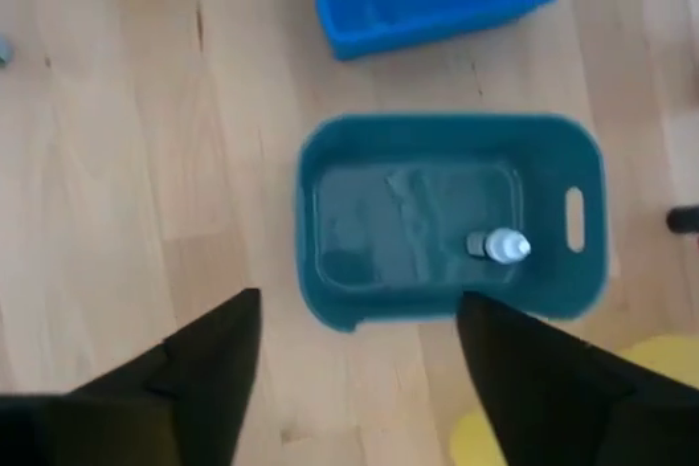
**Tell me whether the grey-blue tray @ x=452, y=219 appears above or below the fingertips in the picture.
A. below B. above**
B

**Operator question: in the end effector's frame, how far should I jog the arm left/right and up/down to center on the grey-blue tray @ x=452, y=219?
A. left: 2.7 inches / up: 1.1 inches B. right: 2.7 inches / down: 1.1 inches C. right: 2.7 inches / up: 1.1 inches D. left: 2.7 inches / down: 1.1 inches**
B

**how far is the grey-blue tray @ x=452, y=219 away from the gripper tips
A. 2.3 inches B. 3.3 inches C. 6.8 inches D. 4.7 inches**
C

